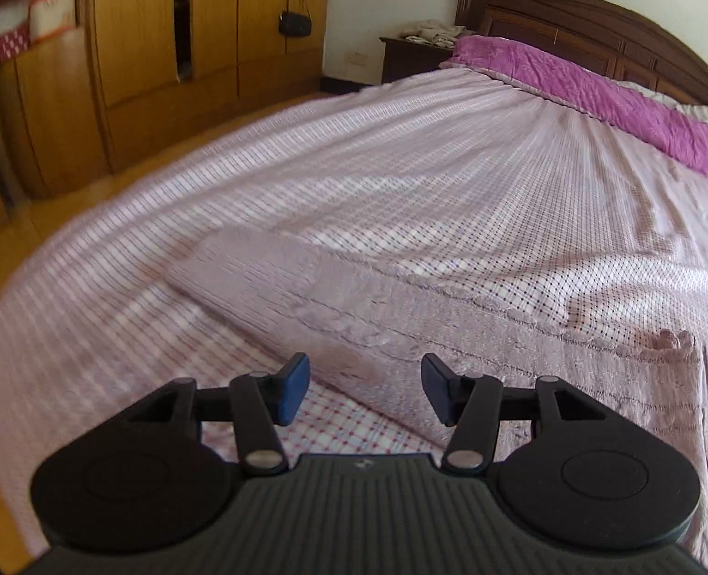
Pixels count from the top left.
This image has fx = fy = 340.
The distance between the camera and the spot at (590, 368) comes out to 20 cm.
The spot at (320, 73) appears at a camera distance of 212 cm.
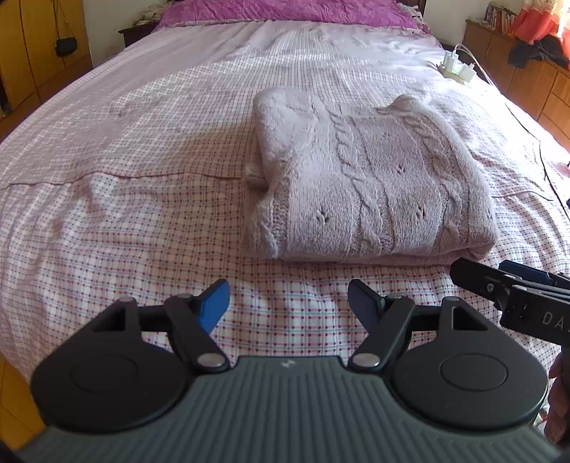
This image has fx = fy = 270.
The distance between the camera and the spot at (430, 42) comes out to 117 cm.
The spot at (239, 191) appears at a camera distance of 23 cm.
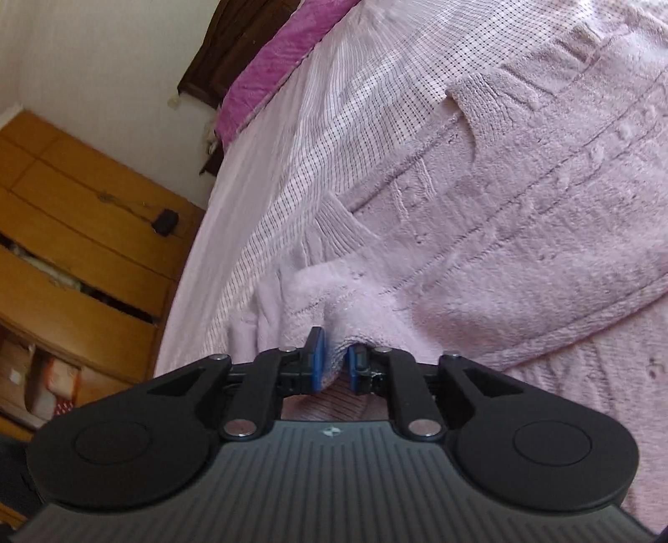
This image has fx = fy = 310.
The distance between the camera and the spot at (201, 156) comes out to 219 cm.
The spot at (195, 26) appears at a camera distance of 141 cm.
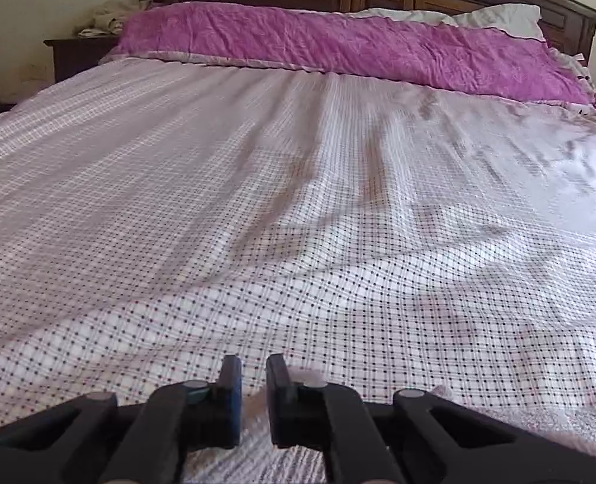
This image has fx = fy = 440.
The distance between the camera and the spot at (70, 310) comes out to 26 cm.
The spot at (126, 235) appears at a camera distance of 36 cm.
